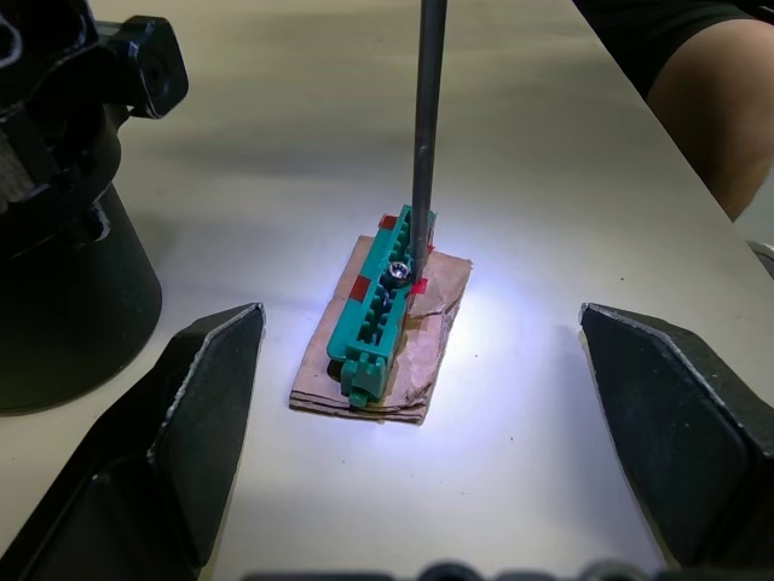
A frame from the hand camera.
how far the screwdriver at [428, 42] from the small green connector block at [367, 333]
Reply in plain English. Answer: The 3D distance between the screwdriver at [428, 42] and the small green connector block at [367, 333] comes to 0.05 m.
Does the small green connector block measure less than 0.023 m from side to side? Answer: Yes.
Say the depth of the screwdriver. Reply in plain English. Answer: The screwdriver is at a depth of 0.06 m.
